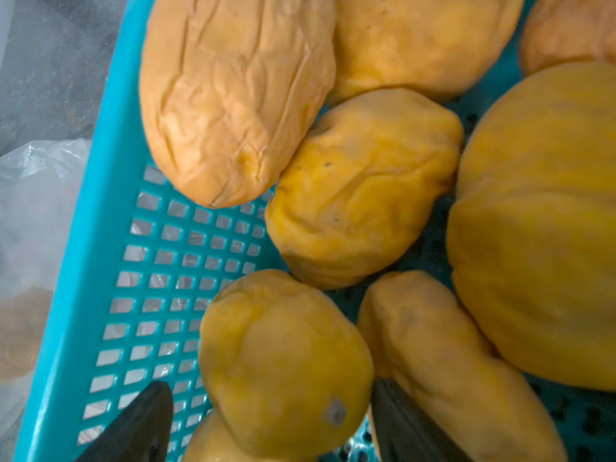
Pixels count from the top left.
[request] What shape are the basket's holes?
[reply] Roughly rectangular
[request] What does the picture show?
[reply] Dark gripper fingers reach toward wrinkled yellow-orange objects, which look like fruits or vegetables, in a turquoise plastic basket.
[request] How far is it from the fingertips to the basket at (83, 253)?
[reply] 85 mm
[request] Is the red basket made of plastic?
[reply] It looks plastic, but it's turquoise, not red.
